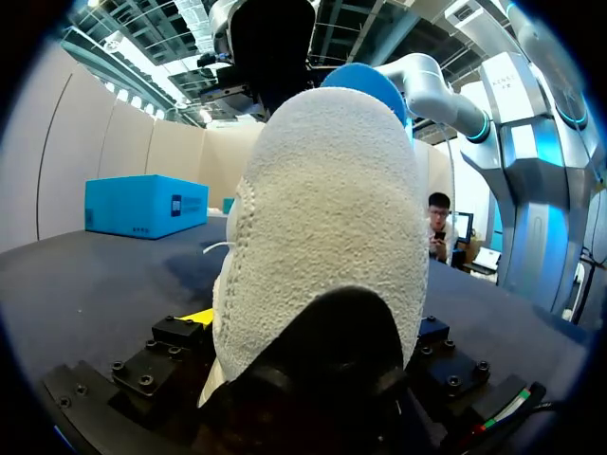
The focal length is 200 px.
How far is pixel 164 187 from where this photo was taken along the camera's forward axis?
37.1cm

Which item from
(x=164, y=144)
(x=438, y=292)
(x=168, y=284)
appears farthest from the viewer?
(x=164, y=144)

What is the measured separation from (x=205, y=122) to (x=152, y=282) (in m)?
6.47

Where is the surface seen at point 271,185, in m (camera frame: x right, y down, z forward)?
(-0.009, -0.014, 0.058)

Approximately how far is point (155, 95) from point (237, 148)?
483.2 centimetres

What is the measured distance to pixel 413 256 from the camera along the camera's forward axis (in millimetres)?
53

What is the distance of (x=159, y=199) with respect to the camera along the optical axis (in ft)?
1.17

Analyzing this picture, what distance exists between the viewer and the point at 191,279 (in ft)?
0.67

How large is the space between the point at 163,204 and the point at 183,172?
94.95 inches

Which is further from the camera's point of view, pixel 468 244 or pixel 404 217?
pixel 468 244

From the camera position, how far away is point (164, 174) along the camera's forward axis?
205.3 cm

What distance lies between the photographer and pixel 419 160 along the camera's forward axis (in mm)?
2122

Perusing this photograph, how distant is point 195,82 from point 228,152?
13.790 feet

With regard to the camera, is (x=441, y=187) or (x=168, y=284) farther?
(x=441, y=187)

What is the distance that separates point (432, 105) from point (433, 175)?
2372 millimetres

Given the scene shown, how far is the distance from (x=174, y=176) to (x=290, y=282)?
9.223ft

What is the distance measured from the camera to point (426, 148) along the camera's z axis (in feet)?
7.01

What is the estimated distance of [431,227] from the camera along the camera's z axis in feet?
4.53

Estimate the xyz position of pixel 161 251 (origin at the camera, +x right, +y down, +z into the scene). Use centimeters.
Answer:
(-24.2, 3.4, 28.5)

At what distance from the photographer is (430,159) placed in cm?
215.2

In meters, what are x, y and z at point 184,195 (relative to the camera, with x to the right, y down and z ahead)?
(-0.328, -0.102, 0.486)

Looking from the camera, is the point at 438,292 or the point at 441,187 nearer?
the point at 438,292

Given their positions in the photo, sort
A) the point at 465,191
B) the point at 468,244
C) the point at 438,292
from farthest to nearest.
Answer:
the point at 465,191 > the point at 468,244 > the point at 438,292
